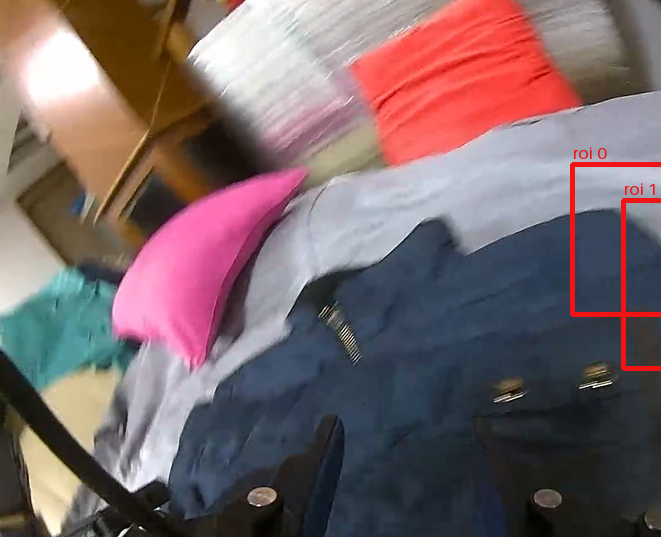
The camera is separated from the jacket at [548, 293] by 21.0 cm.
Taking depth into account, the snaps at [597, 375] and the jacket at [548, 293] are 8.4 cm apart.
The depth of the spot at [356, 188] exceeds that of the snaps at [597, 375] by 50.9 cm.
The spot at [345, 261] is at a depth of 55.2 cm.
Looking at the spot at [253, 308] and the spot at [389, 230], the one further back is the spot at [253, 308].
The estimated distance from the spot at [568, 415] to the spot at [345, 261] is 43.4 cm.
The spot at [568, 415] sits 13.2 cm from the camera.
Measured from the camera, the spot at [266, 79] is 91.9 cm away.
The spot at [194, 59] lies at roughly 90.3 cm from the camera.
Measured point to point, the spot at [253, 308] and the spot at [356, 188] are 26.6 cm apart.
